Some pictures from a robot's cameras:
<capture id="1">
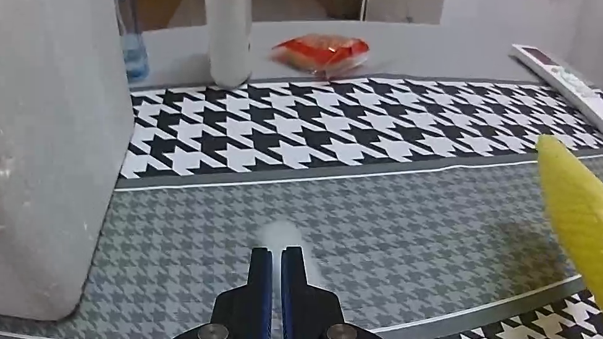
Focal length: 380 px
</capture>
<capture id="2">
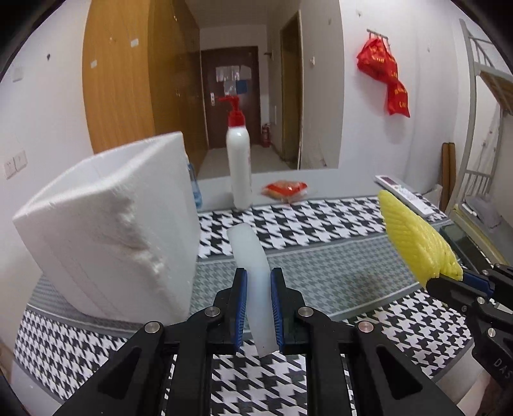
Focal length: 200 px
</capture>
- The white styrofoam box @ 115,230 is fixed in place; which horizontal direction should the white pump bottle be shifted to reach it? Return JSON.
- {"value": "left"}
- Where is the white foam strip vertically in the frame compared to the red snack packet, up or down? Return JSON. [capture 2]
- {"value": "down"}
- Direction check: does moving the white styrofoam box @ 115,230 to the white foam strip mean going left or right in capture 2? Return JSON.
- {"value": "right"}
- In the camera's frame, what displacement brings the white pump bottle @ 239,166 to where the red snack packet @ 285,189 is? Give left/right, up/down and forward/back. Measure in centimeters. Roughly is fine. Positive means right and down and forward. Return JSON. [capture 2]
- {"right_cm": 8, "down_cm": 3, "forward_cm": 6}
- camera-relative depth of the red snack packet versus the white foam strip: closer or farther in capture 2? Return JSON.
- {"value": "farther"}
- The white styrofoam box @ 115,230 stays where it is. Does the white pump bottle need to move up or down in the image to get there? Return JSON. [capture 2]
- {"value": "down"}
